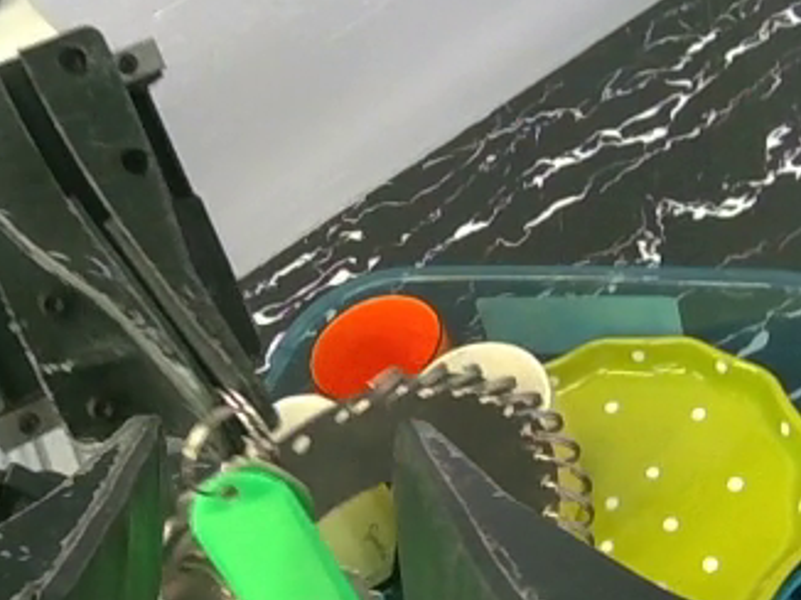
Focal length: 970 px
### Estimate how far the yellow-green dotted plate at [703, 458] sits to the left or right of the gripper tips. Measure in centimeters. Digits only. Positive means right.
+22.8

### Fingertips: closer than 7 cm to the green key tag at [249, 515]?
yes

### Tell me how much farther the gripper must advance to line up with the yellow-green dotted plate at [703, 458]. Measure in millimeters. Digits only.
195

